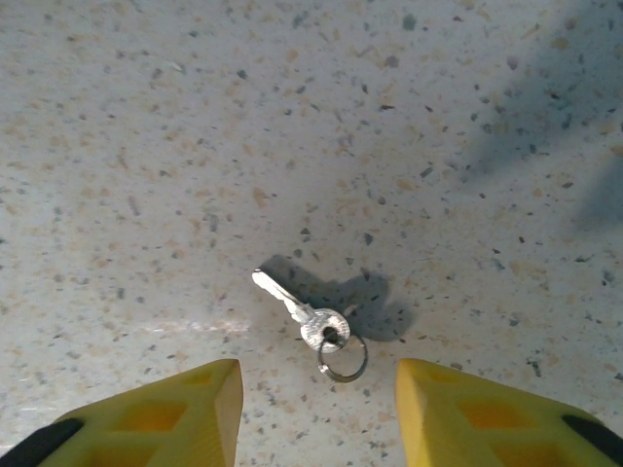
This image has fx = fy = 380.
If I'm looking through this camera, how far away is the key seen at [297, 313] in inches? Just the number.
4.6
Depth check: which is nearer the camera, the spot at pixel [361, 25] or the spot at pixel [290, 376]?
spot at pixel [361, 25]
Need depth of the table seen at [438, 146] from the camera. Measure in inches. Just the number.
4.0
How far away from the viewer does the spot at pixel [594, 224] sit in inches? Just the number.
3.9
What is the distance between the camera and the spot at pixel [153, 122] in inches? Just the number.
4.5
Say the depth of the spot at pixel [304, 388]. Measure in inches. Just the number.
4.7
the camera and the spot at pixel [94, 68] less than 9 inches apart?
yes
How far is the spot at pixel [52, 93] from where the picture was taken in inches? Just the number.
4.6
